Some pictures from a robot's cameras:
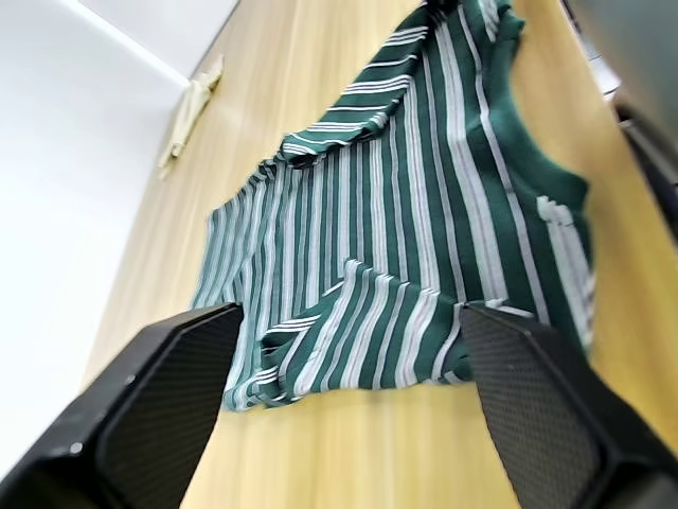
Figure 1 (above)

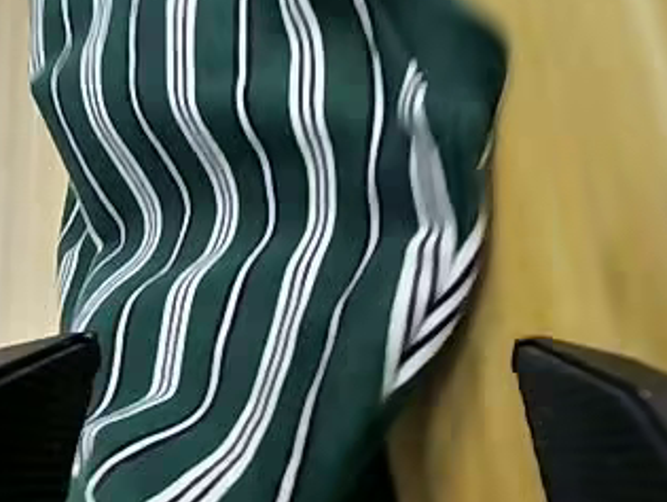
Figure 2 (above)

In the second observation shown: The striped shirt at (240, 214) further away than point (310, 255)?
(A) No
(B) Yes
B
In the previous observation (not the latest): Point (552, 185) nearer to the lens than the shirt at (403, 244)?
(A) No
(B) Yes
B
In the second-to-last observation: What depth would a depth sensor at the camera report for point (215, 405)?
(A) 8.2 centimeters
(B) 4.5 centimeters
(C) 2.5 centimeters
A
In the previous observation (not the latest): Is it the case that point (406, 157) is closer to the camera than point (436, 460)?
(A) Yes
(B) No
B
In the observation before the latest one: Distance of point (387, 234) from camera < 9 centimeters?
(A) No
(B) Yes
A
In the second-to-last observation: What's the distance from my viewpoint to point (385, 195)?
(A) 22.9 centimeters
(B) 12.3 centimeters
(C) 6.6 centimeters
A
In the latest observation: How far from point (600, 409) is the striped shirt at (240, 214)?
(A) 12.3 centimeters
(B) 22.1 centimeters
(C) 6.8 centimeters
A
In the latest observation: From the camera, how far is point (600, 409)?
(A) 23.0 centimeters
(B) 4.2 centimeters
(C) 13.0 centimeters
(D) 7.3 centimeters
D
